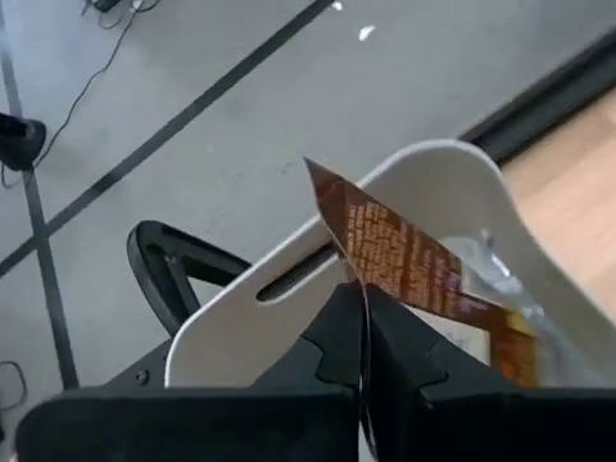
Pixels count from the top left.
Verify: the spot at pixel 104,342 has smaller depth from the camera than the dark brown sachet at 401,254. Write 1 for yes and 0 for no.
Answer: 0
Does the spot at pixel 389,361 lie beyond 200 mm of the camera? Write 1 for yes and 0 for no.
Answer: 0
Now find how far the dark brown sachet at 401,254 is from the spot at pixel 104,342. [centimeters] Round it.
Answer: approximately 149 cm
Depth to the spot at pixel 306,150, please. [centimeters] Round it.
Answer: approximately 128 cm
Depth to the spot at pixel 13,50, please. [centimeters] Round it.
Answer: approximately 224 cm
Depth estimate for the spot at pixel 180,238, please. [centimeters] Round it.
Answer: approximately 27 cm
